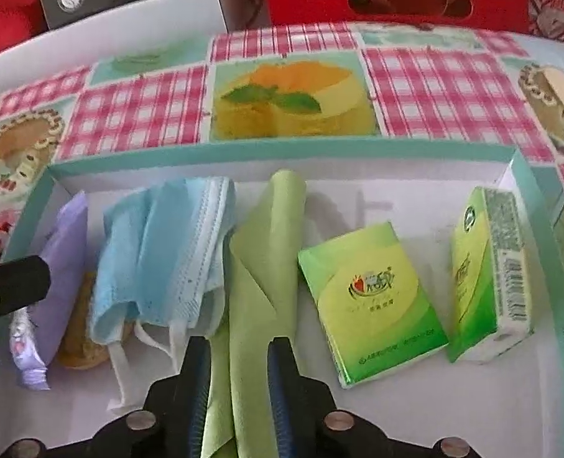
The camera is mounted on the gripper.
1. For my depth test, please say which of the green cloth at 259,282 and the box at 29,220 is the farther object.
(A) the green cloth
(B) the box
(B) the box
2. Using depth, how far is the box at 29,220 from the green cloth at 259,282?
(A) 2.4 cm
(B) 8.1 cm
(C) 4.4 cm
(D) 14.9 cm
(D) 14.9 cm
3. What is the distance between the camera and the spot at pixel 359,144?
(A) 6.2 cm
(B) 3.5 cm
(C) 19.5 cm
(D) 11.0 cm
(C) 19.5 cm
